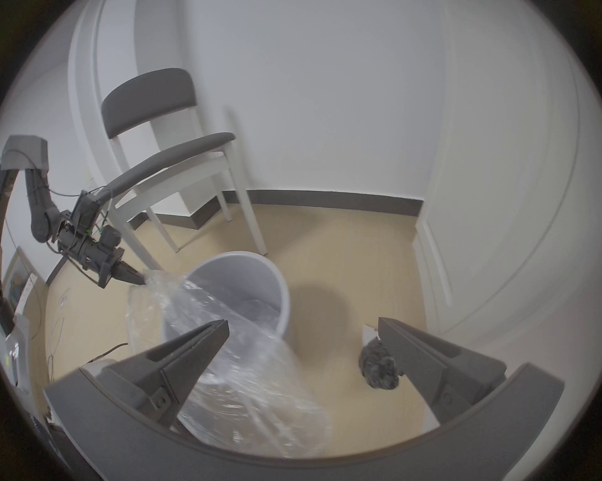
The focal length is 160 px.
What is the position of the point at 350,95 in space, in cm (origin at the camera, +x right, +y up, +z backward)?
(18.3, 54.0, -46.1)

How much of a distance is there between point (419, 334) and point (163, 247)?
3.569 ft

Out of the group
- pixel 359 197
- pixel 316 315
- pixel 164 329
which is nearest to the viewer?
pixel 164 329

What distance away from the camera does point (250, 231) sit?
2.504ft

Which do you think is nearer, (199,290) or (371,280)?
(199,290)

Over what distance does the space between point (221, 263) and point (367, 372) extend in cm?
34.3

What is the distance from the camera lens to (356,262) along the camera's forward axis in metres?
0.557

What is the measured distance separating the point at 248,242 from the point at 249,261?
42.3 cm

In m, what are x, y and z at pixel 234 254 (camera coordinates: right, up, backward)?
(-0.131, -0.025, -0.303)

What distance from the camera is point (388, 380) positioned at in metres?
0.182

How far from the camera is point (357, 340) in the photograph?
36.9 cm

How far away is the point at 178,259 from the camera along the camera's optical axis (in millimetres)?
667

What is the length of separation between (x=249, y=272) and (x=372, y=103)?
0.696 metres

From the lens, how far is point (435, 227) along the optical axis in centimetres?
36.9

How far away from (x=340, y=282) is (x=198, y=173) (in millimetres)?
514

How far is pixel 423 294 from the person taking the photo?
0.414 m

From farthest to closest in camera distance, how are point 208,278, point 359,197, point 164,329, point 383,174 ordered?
point 359,197 > point 383,174 > point 208,278 > point 164,329

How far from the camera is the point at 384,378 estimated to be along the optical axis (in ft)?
0.613

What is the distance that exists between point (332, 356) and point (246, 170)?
0.912 m

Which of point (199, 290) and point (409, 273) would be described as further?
point (409, 273)

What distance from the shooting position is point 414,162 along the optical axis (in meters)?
0.551

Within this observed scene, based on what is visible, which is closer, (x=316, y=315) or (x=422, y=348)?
(x=422, y=348)

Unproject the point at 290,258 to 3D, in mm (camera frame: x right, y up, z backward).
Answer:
(-42, -66, -608)
